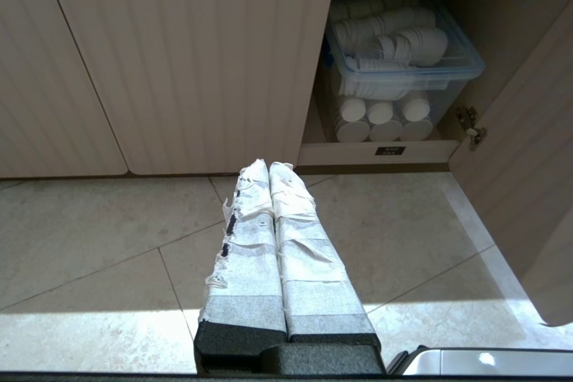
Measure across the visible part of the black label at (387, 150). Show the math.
True size: about 7.0 cm
Edge pixels: (376, 150), (404, 150)
Apparent size = 404 - 376 = 28 px
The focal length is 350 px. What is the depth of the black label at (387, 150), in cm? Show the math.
Distance = focal length * true size / apparent size = 350 * 7.0 / 28 = 87.5 cm
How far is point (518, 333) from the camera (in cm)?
71.4
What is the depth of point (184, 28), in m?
0.570
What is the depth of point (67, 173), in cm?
88.0
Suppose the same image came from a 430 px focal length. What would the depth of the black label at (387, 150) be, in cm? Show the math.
Distance = focal length * true size / apparent size = 430 * 7.0 / 28 = 107.5 cm
